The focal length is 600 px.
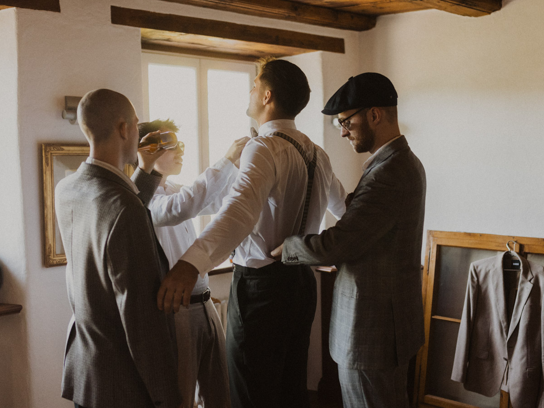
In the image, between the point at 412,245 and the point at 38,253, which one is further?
the point at 38,253

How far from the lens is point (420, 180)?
6.68ft

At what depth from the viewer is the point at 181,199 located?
2.26 m

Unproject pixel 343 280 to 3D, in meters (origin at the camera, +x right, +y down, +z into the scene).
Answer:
(0.25, 0.26, 2.07)

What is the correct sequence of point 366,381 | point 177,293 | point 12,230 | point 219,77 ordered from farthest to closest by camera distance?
point 219,77
point 12,230
point 366,381
point 177,293

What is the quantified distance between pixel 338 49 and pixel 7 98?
7.37ft

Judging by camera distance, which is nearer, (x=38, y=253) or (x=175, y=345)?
(x=175, y=345)

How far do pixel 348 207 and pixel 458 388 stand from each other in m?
2.23

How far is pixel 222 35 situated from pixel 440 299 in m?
2.12

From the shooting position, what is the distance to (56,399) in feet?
9.83

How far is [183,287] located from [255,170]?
0.48m

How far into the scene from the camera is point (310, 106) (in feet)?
13.8

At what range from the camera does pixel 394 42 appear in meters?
4.16

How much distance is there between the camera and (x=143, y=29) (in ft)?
10.7

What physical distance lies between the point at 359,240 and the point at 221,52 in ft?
8.05

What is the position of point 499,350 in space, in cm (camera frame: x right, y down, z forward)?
(129, 83, 339)

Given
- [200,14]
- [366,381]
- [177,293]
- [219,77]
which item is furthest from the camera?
[219,77]

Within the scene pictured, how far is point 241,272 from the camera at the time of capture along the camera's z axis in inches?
83.3

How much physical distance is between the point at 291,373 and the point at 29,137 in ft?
5.46

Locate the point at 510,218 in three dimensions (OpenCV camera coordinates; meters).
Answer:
(1.45, 0.09, 3.67)

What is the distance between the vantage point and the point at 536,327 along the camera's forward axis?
10.8 feet

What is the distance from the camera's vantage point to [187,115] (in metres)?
3.91

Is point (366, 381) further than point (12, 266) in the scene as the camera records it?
No
